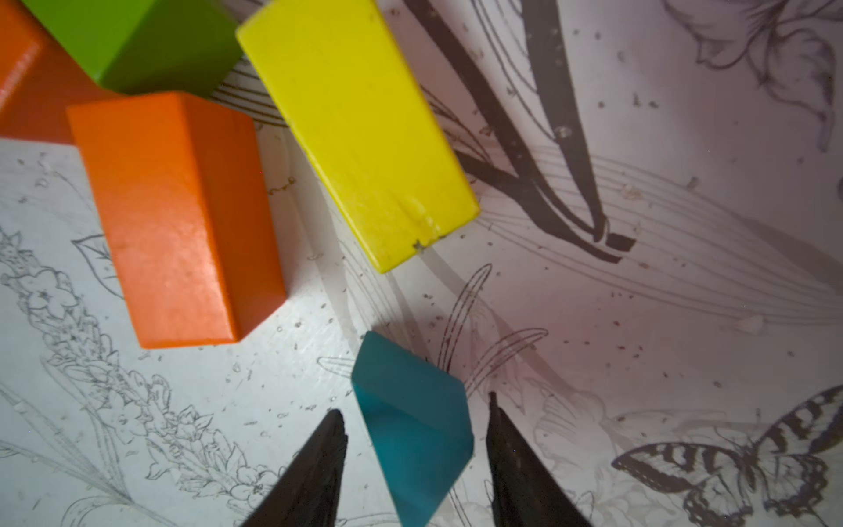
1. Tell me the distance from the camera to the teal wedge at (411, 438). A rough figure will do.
The teal wedge at (411, 438) lies at roughly 3 inches from the camera.
